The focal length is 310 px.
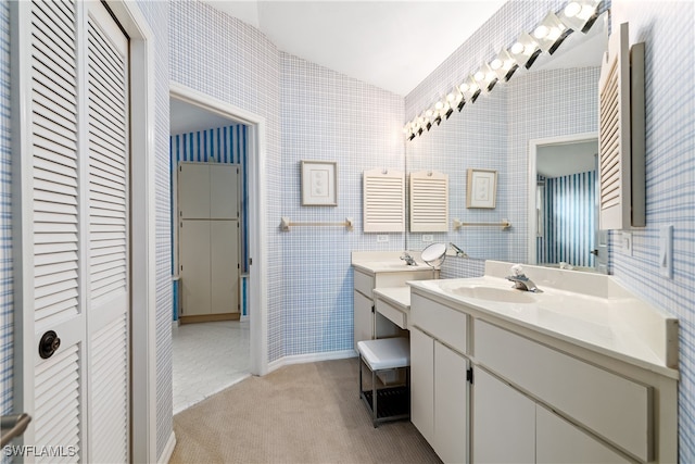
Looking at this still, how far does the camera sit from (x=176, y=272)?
13.1 feet

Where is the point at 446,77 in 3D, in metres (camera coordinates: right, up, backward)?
(0.80, 1.24, -2.53)

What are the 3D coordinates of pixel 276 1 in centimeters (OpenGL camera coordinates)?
(-48, 156, -213)

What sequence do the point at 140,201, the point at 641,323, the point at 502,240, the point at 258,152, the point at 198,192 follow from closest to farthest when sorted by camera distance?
the point at 641,323
the point at 140,201
the point at 502,240
the point at 258,152
the point at 198,192

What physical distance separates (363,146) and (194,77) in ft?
4.95

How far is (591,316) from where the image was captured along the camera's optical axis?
106 centimetres

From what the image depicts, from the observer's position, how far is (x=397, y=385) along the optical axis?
2.31 m

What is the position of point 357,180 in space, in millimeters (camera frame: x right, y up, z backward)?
(98, 484, -2982)

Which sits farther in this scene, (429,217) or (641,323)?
(429,217)

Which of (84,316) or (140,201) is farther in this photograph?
(140,201)

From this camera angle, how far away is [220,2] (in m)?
2.14

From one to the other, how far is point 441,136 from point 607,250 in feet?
5.06

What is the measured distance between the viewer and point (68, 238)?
92 cm

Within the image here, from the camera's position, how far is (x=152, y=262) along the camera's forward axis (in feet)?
4.73

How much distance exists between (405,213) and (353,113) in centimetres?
107

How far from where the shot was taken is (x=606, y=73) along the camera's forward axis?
3.69 feet

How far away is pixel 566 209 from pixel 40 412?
205cm

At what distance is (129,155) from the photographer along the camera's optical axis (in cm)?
139

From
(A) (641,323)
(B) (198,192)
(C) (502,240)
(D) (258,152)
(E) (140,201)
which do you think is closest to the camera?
(A) (641,323)

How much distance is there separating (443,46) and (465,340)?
2162mm

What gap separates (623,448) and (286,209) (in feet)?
8.10

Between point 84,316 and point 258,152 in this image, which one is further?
point 258,152

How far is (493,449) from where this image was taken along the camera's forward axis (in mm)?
1163
